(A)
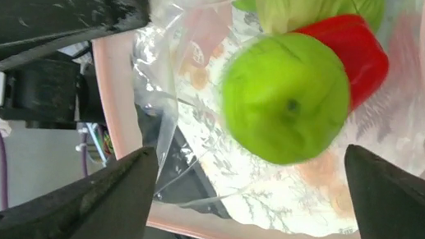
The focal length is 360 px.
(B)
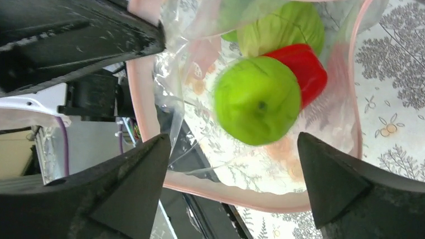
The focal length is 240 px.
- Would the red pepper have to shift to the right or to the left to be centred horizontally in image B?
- left
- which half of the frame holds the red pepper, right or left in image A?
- right
